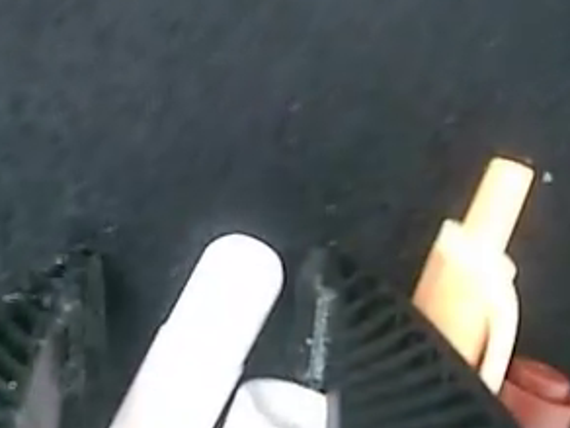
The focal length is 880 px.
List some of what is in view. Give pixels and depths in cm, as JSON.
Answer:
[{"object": "white stick", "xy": [164, 415], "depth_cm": 12.3}]

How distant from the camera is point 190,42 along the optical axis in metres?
0.110

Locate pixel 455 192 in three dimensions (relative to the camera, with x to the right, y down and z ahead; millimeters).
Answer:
(22, -3, 121)

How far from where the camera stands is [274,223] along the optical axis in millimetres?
119

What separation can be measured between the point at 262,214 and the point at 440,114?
2.6 cm

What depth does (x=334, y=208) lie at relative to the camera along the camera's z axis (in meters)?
0.120

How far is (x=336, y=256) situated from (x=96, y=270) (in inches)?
1.26

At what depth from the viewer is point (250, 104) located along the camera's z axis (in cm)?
11.4

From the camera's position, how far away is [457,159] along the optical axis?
120 mm

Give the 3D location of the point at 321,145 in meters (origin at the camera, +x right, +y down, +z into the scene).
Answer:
(0.005, -0.009, 0.117)

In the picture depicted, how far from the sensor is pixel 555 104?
119mm

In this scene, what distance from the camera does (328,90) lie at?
11.5 cm

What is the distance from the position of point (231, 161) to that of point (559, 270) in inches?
1.85

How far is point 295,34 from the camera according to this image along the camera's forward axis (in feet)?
0.366

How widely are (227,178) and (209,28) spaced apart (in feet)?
0.065
